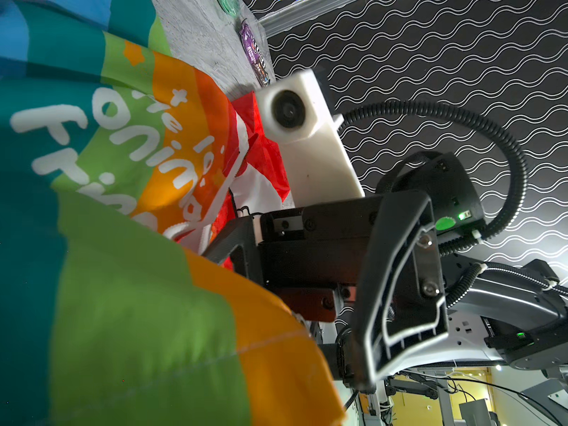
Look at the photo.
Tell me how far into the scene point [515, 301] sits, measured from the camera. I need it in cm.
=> 27.1 cm
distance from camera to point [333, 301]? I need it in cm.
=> 13.8 cm
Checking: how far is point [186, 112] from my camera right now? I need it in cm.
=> 19.9 cm
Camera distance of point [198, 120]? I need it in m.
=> 0.209 m
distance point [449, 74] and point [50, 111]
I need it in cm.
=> 73.7 cm
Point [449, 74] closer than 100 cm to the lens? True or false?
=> true
